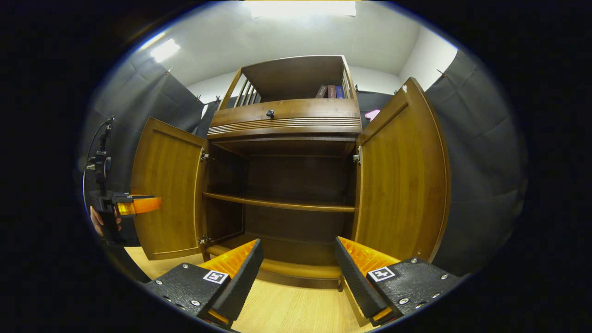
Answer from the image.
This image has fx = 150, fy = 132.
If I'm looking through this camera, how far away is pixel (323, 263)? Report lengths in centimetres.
About 45.7 cm
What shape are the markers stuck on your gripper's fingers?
Square
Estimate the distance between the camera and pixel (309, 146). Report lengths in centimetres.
About 54.8 cm
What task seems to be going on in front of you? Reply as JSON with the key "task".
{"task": "opening or closing the doors of a cabinet"}
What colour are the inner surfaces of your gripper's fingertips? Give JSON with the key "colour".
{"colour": "orange"}
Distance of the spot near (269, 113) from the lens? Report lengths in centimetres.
About 45.8 cm
